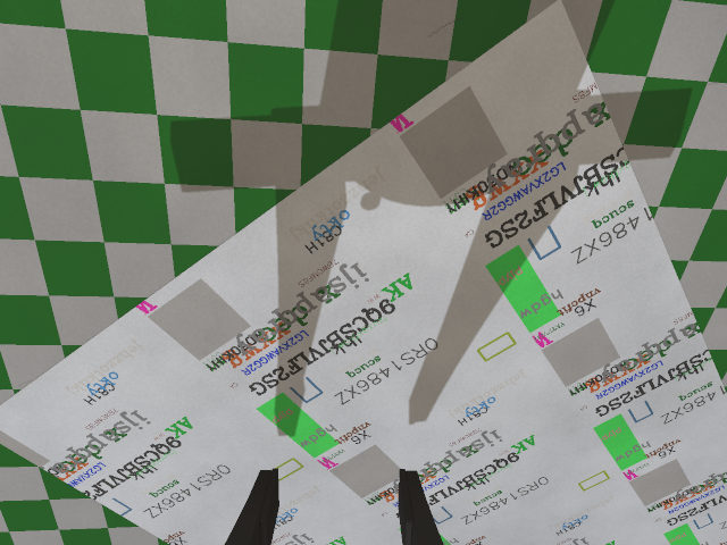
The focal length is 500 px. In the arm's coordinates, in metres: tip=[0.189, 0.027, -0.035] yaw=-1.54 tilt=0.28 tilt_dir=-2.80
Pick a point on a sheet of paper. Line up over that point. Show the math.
Sheet of paper: at (417, 343)
Going straight down, the gripper lands at: (336, 443)
Gap right in the picture ≈ 0.026 m
Gap up in the picture ≈ 0.043 m
Picture right, in the arm's axes = (cos(yaw), sin(yaw)) = (cos(-1.54), sin(-1.54)) = (0.031, -1.000)
Picture up, in the arm's axes = (-sin(yaw), cos(yaw)) = (1.000, 0.031)
Move = gap right × picture right + gap up × picture up = 0.026 × (0.031, -1.000) + 0.043 × (1.000, 0.031) = (0.044, -0.025) m
New position = tip + move = (0.189, 0.027) + (0.044, -0.025) = (0.233, 0.002) m
Distance to move = √(0.044² + (-0.025)²) = 0.051 m
Lined up to begin with (within 0.02 m)? 0.051 ≥ 0.02, so no
